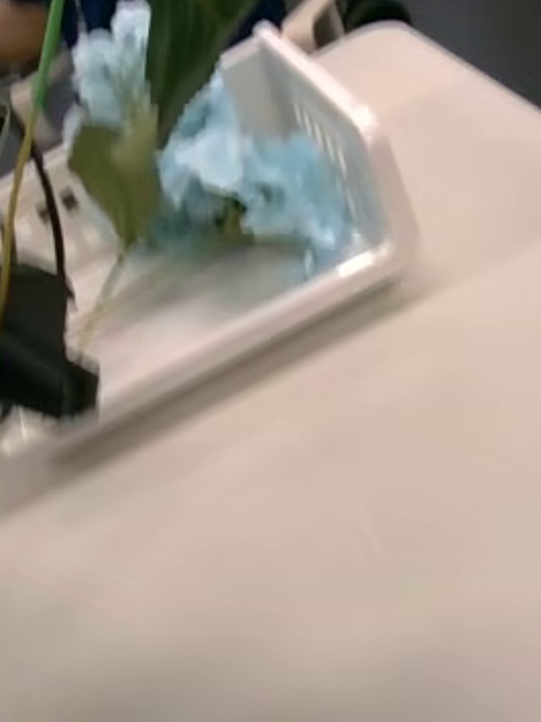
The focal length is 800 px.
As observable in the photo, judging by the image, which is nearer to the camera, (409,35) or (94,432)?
(94,432)

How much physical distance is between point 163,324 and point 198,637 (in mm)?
297

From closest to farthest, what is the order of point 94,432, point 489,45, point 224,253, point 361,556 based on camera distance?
point 361,556 → point 94,432 → point 224,253 → point 489,45

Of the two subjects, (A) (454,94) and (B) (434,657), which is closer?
(B) (434,657)

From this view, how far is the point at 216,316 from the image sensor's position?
659mm

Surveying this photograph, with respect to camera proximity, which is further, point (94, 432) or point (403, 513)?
point (94, 432)

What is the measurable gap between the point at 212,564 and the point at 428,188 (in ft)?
1.238

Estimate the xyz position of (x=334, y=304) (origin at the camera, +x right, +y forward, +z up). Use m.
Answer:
(0.046, 0.596, 0.041)

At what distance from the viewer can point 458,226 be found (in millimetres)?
641

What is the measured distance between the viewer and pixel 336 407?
0.550m

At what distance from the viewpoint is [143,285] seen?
730 millimetres

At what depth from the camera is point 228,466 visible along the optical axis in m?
0.548

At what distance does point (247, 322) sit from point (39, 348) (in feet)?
0.933

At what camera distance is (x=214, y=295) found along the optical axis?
0.681 m

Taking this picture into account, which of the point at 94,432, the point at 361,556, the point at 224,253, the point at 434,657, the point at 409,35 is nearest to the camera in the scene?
the point at 434,657

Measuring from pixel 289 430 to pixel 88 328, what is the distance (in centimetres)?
25.1

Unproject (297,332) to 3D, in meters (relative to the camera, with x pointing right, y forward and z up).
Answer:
(0.021, 0.621, 0.021)

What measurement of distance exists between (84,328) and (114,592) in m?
0.284

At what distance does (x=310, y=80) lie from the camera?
2.087 ft

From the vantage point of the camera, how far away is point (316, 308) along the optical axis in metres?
0.594

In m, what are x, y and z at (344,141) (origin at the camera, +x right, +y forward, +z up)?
(0.054, 0.607, 0.160)

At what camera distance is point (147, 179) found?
0.634 metres

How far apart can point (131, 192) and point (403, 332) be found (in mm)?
240
